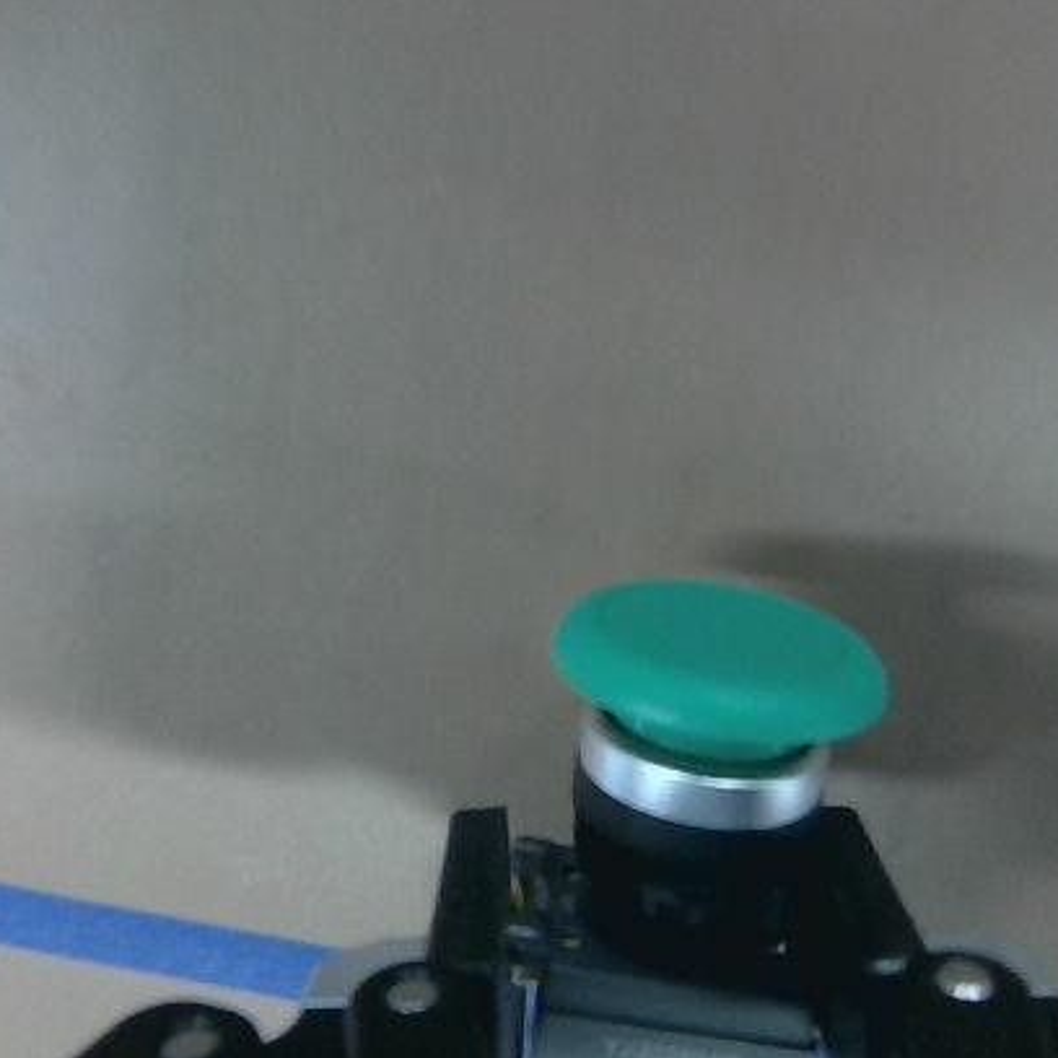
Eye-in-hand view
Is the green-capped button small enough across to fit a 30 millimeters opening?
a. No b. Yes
a
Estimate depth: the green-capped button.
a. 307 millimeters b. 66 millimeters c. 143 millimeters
c
